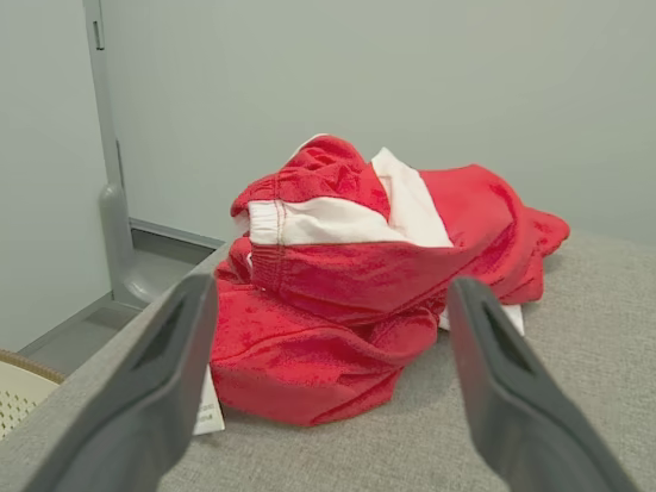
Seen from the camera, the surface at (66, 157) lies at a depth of 72cm.
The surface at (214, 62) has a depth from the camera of 89cm.
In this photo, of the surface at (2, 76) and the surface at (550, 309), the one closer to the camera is the surface at (550, 309).
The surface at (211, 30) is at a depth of 87cm.
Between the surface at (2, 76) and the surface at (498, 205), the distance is 53cm.
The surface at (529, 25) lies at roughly 72cm from the camera.
